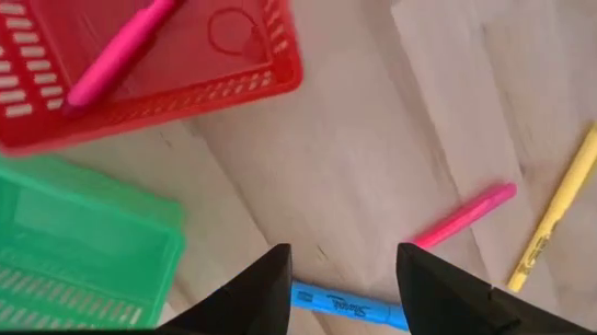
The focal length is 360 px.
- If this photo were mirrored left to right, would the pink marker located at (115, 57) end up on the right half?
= yes
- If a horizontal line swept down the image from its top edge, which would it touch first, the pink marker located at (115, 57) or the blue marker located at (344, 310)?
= the pink marker
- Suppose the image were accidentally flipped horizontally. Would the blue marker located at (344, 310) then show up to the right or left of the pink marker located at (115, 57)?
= left
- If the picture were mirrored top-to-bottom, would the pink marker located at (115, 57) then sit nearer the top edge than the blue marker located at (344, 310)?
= no
